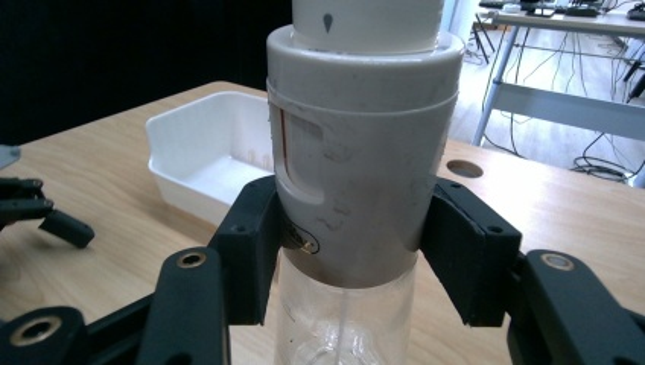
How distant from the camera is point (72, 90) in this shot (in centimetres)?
109.7

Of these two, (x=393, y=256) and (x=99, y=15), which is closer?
(x=393, y=256)

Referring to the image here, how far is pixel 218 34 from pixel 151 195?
4.248 ft

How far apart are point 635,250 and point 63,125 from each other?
1451 mm

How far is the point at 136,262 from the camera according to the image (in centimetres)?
29.8

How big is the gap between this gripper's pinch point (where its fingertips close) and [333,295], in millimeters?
35

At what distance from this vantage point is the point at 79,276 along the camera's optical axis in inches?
11.14

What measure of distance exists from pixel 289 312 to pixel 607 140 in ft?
8.97

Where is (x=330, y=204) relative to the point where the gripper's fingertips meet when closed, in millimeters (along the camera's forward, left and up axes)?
(-39, 7, 2)

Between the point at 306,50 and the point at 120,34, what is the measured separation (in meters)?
1.38

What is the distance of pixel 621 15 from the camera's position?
1.30 m

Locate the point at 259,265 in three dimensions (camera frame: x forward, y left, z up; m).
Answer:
(0.073, 0.014, -0.018)

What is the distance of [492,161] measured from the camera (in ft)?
1.59

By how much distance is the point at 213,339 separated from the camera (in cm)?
4.8

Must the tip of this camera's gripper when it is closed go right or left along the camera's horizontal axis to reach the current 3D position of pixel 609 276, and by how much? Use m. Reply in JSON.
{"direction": "right", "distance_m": 0.263}

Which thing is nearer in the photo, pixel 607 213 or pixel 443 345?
pixel 443 345

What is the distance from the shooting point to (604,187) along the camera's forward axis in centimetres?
44.1

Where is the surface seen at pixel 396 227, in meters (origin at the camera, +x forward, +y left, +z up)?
(0.077, -0.017, -0.011)

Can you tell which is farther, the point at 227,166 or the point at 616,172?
the point at 616,172

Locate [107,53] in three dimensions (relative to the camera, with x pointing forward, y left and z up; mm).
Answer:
(1138, 744, 445)

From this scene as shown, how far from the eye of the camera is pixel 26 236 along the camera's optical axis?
318 millimetres

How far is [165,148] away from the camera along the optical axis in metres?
0.36

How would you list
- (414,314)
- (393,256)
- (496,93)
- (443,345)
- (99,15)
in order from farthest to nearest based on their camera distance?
(496,93) > (99,15) > (414,314) > (443,345) > (393,256)

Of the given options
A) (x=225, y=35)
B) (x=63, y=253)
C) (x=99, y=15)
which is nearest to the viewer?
(x=63, y=253)

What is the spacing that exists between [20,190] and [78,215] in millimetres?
70

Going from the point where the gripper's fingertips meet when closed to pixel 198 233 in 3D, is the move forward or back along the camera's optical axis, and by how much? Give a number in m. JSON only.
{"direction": "forward", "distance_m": 0.220}

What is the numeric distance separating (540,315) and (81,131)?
0.62 metres
